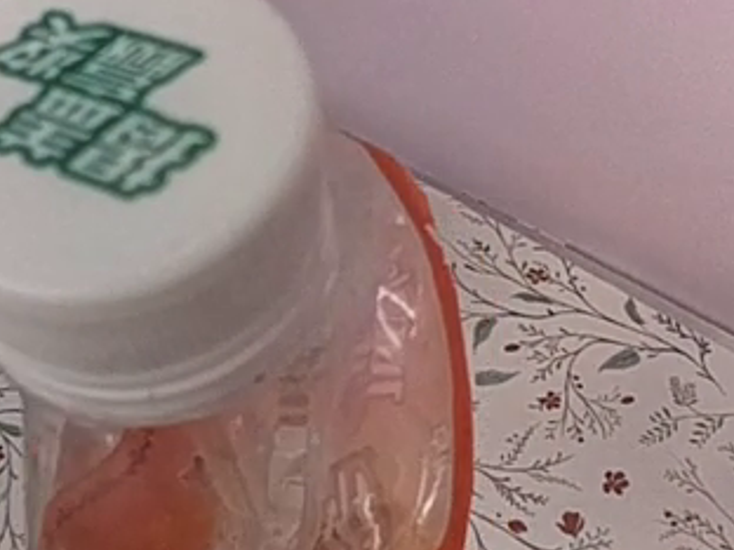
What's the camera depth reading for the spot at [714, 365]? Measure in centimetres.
approx. 52.5 centimetres
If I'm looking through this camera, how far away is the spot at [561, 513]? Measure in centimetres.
approx. 45.6 centimetres
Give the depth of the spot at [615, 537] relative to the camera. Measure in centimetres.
approx. 44.4 centimetres
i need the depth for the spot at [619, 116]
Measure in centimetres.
approx. 52.0 centimetres
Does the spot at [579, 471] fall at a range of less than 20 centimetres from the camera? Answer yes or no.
no
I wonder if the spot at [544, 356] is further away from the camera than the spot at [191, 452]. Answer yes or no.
yes
